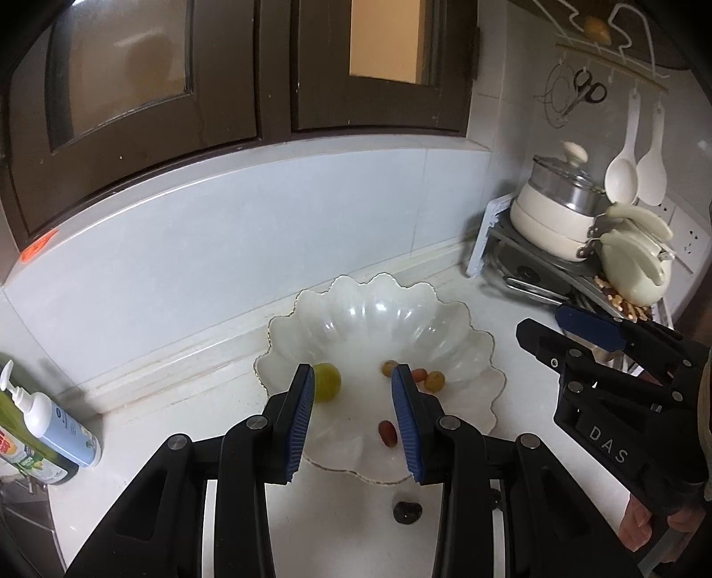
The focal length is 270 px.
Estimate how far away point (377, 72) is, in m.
0.298
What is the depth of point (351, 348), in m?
0.379
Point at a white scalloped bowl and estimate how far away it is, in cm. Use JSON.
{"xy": [354, 326], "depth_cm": 39.5}
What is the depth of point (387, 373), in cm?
34.3
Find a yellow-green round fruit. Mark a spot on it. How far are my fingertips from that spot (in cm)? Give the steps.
Where the fingertips would meet: pixel (353, 373), depth ≈ 13.1 cm
Yellow-green round fruit: pixel (327, 378), depth ≈ 29.9 cm
Forward = object depth − fingertip depth = 29.9 − 13.1 = 16.8 cm
Right of the fingertips ≈ -2.9 cm
Down from the fingertips ≈ 5.1 cm
Total distance = √(forward² + right² + down²) = √(16.8² + (-2.9)² + 5.1²) = 17.8 cm
